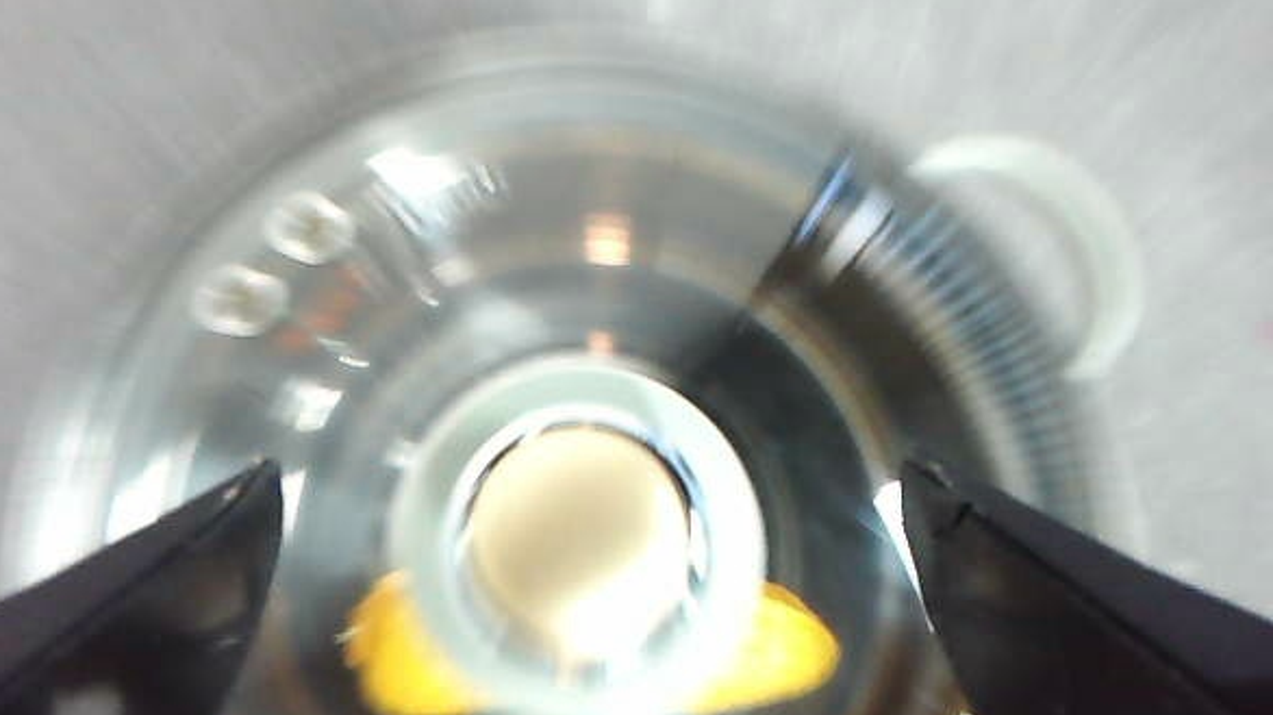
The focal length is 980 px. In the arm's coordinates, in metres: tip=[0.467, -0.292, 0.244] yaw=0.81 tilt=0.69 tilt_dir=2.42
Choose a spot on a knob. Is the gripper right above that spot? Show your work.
Knob: pixel (578, 522)
Going straight down, the gripper lands at: (600, 517)
Error right in the image ~ -0.004 m
Error up in the image ~ -0.001 m
Image right, in the arm's axes = (cos(yaw), sin(yaw)) = (cos(0.81), sin(0.81)) = (0.689, 0.724)
Image up, in the arm's axes = (-sin(yaw), cos(yaw)) = (-0.724, 0.689)
Move = error right * image right + error up * image up = -0.004 * (0.689, 0.724) + (-0.001) * (-0.724, 0.689) = (-0.002, -0.004) m
Goal = tip + move = (0.467, -0.292) + (-0.002, -0.004) = (0.465, -0.296) m
Distance to move = sqrt((-0.002)**2 + (-0.004)**2) = 0.004 m
Lined up (within 0.02 m)? 0.004 < 0.02, so yes
